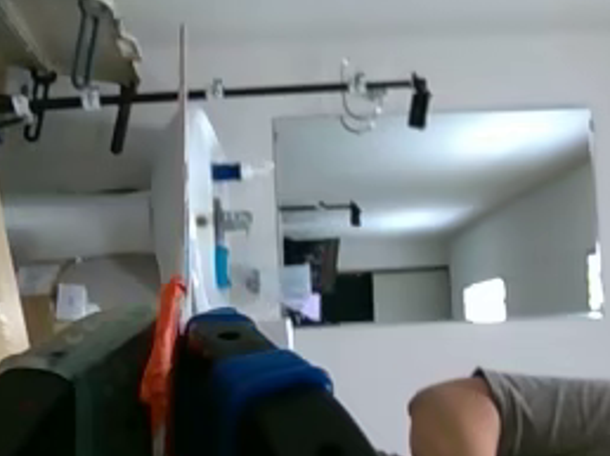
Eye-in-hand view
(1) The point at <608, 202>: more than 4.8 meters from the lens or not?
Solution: no
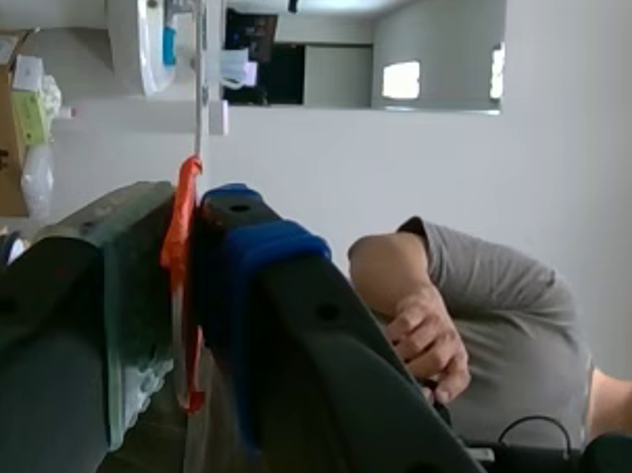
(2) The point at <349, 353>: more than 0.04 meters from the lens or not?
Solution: yes
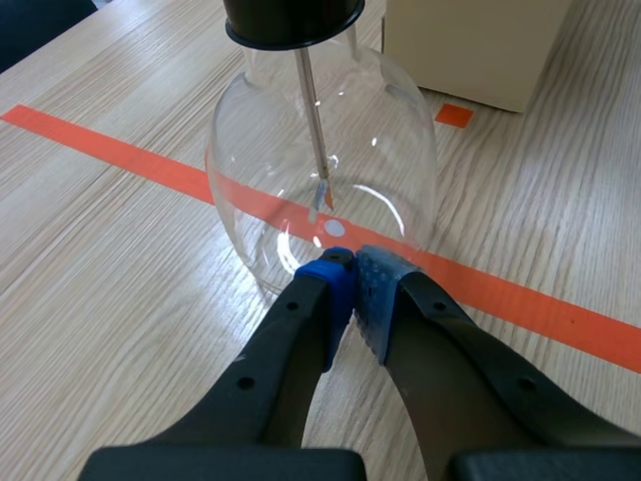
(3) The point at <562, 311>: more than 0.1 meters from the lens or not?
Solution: yes
